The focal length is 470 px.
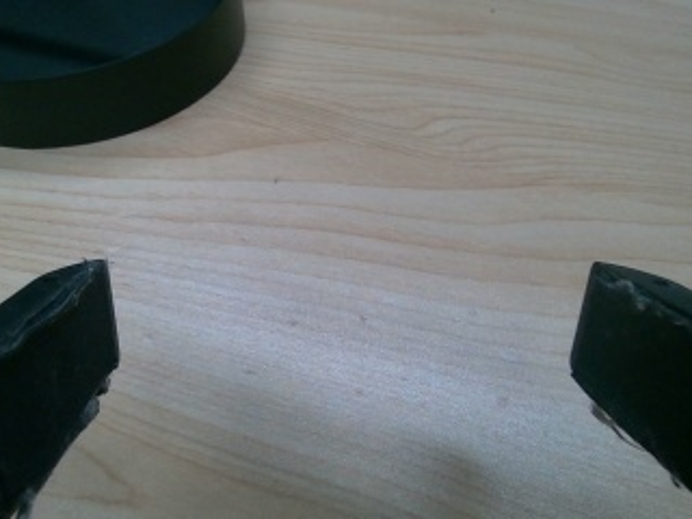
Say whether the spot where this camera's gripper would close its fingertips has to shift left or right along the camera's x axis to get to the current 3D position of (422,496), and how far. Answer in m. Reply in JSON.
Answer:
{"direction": "right", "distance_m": 0.020}

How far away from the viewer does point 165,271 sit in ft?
0.47

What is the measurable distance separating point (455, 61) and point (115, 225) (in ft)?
0.53

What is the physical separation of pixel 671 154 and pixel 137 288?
0.658ft

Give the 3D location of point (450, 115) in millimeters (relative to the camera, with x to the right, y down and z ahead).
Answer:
(42, -58, 195)

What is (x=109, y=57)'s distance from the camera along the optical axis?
7.88 inches

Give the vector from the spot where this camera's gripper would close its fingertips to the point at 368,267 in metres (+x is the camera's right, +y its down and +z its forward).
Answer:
(0.009, -0.004, 0.037)

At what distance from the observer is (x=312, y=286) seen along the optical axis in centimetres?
14.4

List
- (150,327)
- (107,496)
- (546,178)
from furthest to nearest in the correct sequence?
(546,178)
(150,327)
(107,496)

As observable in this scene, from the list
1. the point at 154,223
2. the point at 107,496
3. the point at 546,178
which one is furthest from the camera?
the point at 546,178

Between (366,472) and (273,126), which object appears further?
(273,126)

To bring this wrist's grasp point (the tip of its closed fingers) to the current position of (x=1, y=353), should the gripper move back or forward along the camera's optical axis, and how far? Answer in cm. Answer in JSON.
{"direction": "back", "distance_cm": 5.8}

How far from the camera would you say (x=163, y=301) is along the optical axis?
137 mm

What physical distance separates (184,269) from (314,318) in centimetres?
4.4

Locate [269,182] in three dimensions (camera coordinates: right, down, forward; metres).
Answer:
(-0.028, -0.028, 0.167)

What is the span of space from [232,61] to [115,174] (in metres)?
0.08

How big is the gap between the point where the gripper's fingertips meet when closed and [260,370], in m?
0.04

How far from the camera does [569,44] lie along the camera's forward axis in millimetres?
231

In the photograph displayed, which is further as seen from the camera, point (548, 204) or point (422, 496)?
point (548, 204)

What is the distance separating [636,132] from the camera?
0.20 meters

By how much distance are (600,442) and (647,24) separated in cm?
21.9

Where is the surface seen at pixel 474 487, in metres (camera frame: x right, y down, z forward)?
(0.031, 0.055, 0.116)

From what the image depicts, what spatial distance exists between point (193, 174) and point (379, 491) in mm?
120

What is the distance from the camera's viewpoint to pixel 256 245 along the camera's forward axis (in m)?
0.15

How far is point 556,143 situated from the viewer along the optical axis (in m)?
0.19

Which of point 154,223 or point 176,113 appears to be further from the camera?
point 176,113

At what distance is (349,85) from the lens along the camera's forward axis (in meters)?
0.20
